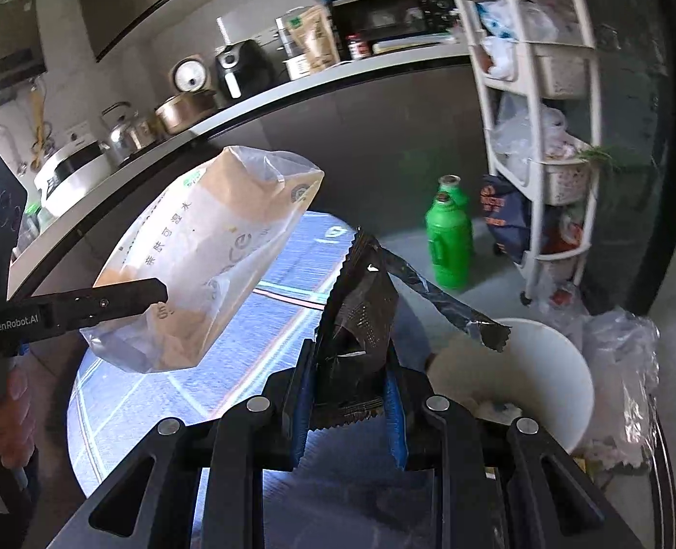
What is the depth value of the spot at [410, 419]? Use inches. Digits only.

2.8

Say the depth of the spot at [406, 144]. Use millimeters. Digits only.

1036

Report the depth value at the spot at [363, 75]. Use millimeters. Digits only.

891

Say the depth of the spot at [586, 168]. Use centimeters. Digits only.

50.9

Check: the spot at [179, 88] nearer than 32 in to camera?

no

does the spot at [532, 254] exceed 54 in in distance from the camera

no

